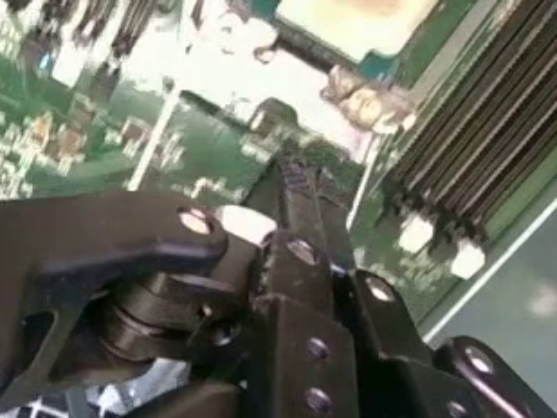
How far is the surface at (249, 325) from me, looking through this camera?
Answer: 9.9cm
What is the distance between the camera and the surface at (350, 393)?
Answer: 8.7cm
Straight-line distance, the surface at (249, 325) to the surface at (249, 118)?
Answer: 13.0cm
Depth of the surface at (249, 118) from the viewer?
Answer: 22.1cm
